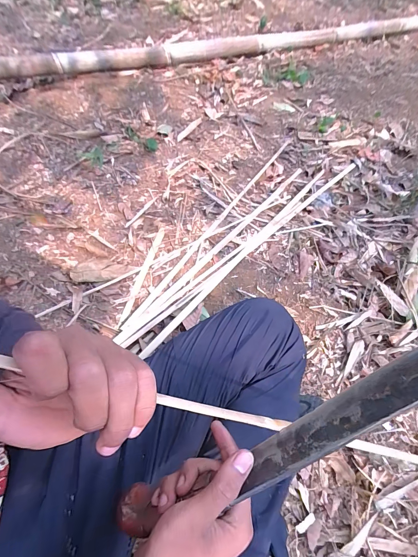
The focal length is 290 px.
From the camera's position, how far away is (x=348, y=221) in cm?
78.5

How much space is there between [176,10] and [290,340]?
7.129 ft

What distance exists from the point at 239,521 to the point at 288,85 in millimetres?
1521

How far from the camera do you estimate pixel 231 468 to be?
0.200m

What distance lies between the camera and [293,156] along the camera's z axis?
3.326 feet

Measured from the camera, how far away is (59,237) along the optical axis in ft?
2.572

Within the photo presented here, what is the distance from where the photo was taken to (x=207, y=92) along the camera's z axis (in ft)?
4.238

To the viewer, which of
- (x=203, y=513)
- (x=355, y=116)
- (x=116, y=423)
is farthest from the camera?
(x=355, y=116)

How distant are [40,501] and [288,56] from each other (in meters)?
1.750

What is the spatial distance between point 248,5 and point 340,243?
1.808 meters

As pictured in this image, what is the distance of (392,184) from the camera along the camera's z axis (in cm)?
92.4

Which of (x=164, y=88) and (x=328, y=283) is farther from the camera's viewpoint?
(x=164, y=88)

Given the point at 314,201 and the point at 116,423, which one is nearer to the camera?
the point at 116,423

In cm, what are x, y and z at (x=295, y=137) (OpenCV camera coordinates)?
(31.8, -49.2, 107.3)

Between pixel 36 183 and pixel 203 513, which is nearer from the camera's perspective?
pixel 203 513

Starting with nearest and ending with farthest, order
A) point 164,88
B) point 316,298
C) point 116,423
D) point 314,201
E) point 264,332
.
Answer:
point 116,423 < point 264,332 < point 316,298 < point 314,201 < point 164,88

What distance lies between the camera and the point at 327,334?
60.7 centimetres

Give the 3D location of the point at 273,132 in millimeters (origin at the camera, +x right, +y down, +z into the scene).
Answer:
(244, -522, 1105)

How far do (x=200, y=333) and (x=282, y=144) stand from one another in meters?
0.888

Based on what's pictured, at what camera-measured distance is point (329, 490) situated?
1.463 feet

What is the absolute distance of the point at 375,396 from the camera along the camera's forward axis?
18.8 centimetres

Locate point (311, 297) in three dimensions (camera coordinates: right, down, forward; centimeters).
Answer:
(24.3, 4.9, 65.6)

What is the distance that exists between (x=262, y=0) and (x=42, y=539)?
2530 millimetres
